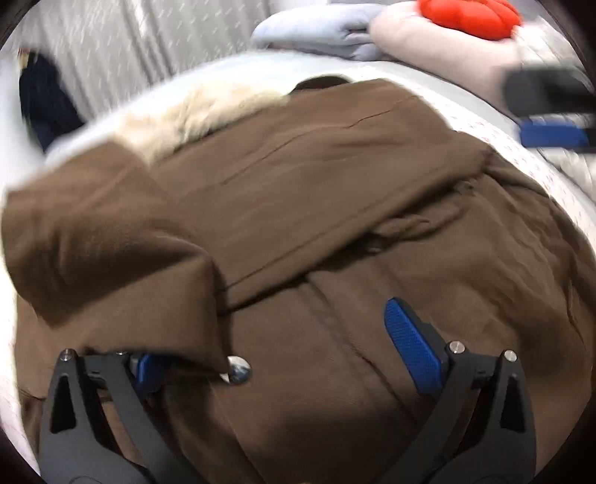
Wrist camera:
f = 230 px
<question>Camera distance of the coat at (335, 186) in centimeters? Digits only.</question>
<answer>12.7</answer>
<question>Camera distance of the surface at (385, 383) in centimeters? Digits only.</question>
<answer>8.3</answer>
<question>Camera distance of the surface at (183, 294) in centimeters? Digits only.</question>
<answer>8.5</answer>
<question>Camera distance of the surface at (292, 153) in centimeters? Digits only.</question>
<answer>14.7</answer>
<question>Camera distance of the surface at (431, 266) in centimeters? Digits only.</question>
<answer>10.9</answer>
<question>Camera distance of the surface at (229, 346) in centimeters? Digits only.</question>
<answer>10.2</answer>
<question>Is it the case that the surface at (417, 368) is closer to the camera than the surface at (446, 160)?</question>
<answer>Yes.</answer>
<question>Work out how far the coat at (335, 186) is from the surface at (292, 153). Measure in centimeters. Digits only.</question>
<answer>4.2</answer>
